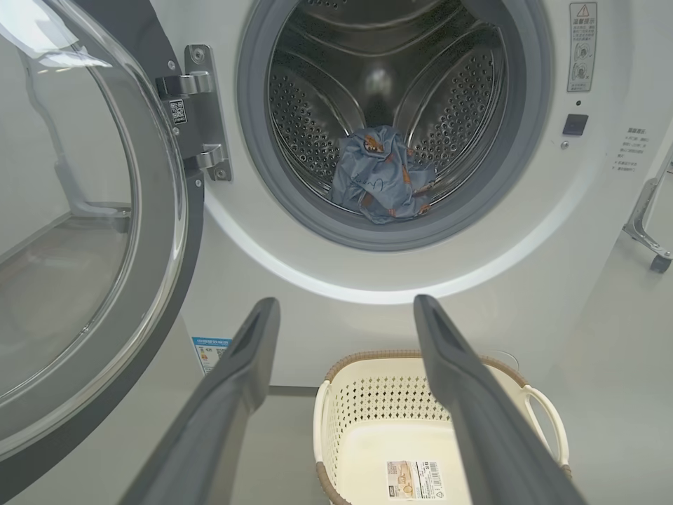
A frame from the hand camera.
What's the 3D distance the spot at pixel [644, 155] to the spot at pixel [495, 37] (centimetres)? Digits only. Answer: 19.9
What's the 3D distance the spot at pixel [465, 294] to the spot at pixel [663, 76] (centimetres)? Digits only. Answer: 30.4
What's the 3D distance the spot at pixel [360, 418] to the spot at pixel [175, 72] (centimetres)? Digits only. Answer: 49.8
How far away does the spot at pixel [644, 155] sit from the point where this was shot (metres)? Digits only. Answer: 0.340
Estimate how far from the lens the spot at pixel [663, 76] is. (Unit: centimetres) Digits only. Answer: 30.0
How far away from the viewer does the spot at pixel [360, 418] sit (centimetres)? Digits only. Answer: 51.7
